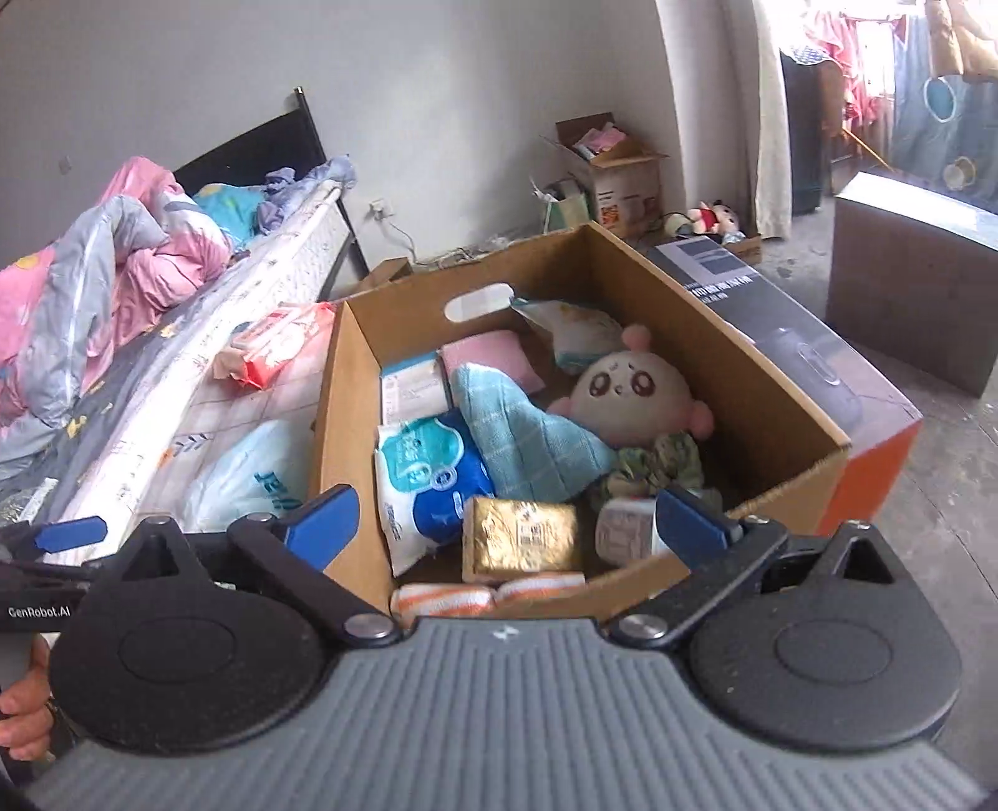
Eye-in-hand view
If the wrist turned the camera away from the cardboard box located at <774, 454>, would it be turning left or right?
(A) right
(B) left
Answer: B
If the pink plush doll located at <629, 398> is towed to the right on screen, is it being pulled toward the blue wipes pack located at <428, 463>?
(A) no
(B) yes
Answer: A
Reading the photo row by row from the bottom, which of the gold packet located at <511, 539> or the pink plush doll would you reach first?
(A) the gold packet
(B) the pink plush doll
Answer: A
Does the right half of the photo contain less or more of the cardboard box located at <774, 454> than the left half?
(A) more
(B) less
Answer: A
